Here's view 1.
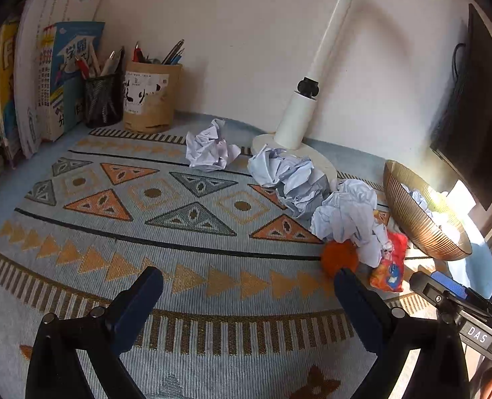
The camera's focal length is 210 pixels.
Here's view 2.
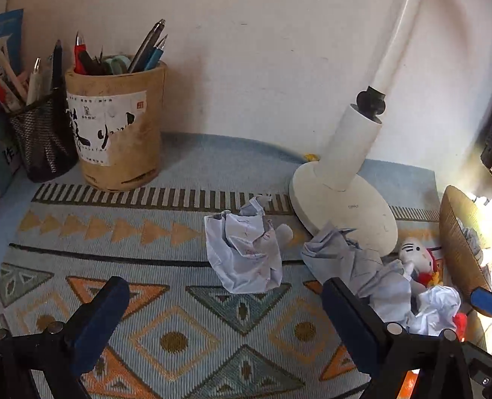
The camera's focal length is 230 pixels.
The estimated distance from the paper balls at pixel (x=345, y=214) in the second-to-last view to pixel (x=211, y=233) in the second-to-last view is 5.0 inches.
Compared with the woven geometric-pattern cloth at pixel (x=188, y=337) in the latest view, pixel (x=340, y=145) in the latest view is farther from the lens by 4.3 inches.
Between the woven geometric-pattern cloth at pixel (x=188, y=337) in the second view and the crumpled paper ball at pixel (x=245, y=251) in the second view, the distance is 2.9 inches.
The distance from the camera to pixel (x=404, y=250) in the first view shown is 7.8 inches.
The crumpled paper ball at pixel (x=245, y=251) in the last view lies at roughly 5.8 inches from the camera.
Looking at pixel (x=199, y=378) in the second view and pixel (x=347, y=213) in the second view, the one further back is pixel (x=347, y=213) in the second view.
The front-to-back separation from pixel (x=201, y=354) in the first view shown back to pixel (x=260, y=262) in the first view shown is 2.9 inches.
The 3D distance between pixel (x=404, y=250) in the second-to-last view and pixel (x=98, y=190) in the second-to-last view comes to 14.8 inches.
